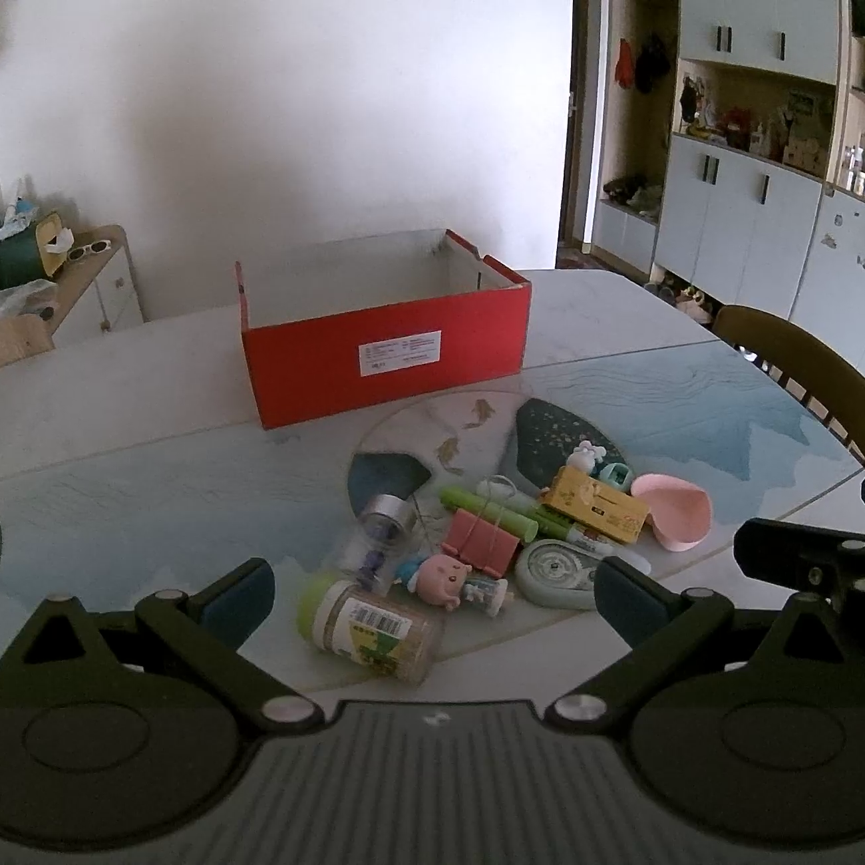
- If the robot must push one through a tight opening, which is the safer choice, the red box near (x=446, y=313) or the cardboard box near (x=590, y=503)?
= the cardboard box
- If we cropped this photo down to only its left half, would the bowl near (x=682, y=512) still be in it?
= no
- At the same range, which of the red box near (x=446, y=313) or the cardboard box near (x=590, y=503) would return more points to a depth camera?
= the red box
